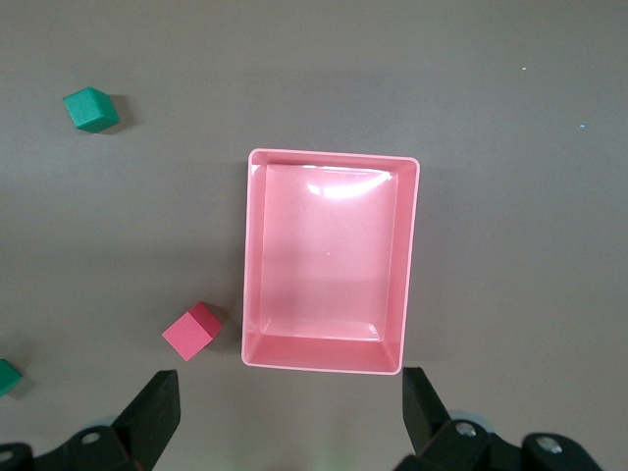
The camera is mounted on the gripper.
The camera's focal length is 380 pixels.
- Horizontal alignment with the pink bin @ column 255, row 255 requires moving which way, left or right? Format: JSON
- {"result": "left"}
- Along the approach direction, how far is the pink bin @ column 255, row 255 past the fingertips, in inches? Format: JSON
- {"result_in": 17.3}
